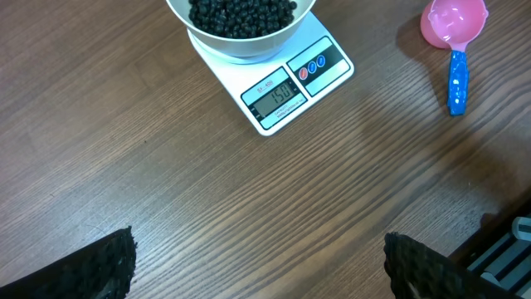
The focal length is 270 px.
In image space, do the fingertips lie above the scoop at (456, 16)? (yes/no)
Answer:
no
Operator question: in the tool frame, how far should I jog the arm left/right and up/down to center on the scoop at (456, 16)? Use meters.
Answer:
right 0.240 and up 0.076
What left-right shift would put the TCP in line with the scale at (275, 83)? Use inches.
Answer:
right 0.4
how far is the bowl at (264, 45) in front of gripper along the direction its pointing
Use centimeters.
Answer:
22.5
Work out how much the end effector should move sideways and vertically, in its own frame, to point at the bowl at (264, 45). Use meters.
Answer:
left 0.002 and up 0.047
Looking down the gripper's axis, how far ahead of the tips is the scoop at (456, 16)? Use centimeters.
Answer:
30.7
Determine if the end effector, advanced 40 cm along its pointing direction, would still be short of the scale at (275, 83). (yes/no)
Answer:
no
